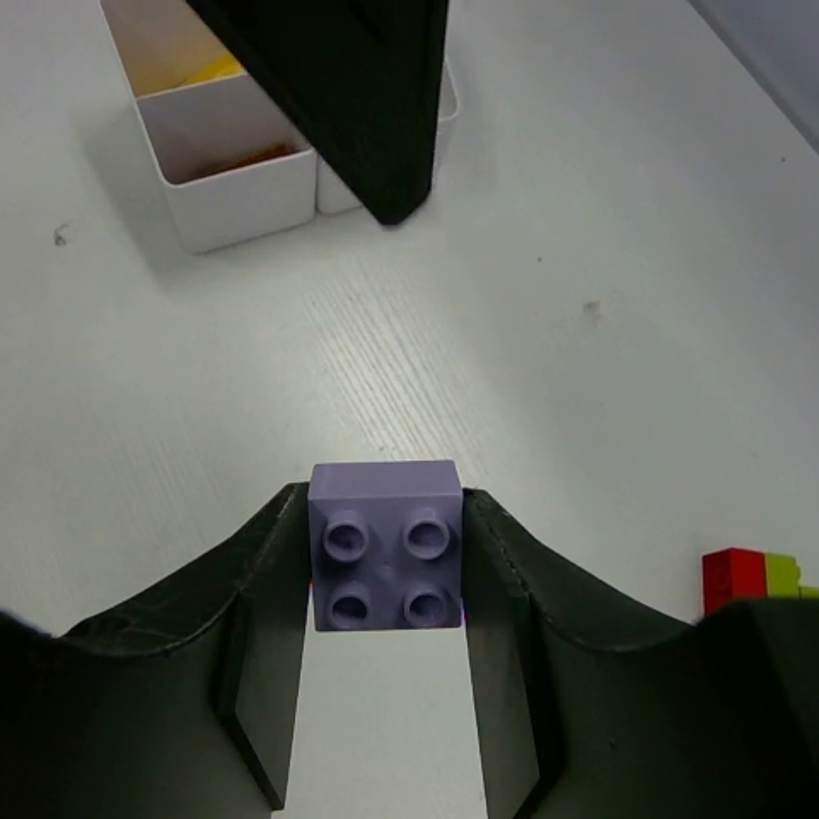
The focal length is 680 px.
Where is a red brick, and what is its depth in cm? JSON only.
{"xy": [732, 577], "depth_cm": 37.0}
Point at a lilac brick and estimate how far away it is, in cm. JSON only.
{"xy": [388, 543], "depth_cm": 13.3}
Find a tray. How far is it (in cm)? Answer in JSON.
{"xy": [246, 202], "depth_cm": 40.8}
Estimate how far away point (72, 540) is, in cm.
36.8
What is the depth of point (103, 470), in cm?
38.4
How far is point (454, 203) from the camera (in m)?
0.477
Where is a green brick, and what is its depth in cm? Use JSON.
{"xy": [785, 574], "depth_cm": 37.5}
